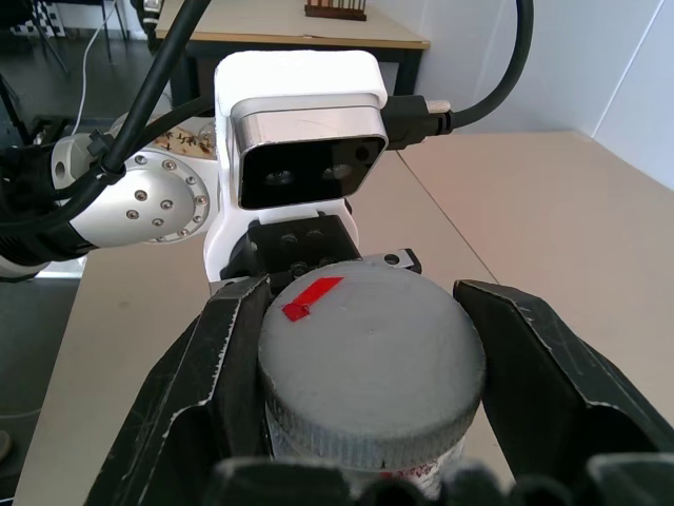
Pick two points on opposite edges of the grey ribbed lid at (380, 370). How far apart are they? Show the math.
True size ≈ 4.4 cm
Endpoints: (259, 341), (481, 394)
Size in pixels = √((481 − 259)² + (394 − 341)²) = 228 px
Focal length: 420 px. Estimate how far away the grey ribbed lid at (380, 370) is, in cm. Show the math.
Distance = focal length × true size / size in pixels = 420 × 4.4 / 228 = 8.1 cm
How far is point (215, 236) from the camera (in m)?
0.156
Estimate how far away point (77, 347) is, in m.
0.326
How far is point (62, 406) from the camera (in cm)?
29.4
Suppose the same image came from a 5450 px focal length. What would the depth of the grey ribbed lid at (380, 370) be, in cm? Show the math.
Distance = focal length × true size / size in pixels = 5450 × 4.4 / 228 = 105.2 cm
